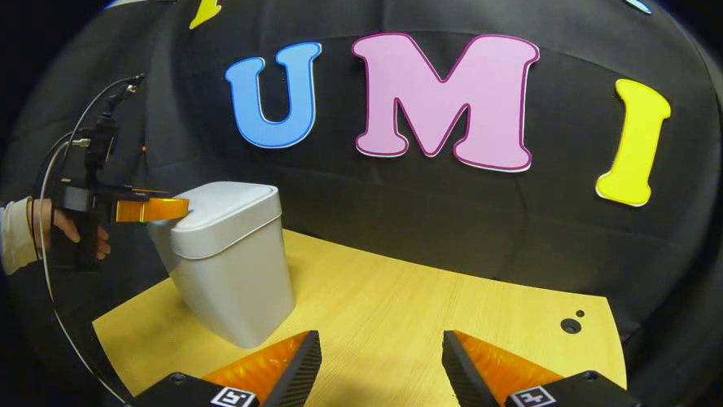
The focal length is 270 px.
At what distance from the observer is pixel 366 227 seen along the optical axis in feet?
2.35

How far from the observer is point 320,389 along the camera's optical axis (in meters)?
0.34

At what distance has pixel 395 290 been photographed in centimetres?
61.0

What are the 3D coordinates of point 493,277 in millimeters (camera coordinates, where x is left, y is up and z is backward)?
(-356, -220, -607)

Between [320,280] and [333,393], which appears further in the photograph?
[320,280]

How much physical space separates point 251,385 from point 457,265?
655 mm

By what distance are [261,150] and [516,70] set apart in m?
0.70

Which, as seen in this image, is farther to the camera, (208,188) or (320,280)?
(320,280)

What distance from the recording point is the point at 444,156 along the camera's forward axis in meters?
0.52

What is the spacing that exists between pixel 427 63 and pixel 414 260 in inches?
22.39

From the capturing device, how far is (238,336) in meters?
0.41

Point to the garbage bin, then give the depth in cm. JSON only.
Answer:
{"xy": [228, 267], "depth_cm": 37.3}

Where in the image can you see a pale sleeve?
(15, 234)

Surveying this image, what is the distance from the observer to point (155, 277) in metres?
0.72

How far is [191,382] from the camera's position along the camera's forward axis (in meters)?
0.06

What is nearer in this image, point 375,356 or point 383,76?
point 375,356

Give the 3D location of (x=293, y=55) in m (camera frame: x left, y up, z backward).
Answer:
(0.173, 0.424, -0.537)

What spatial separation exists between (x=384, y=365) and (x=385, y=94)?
0.62 m

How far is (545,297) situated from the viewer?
1.696 ft
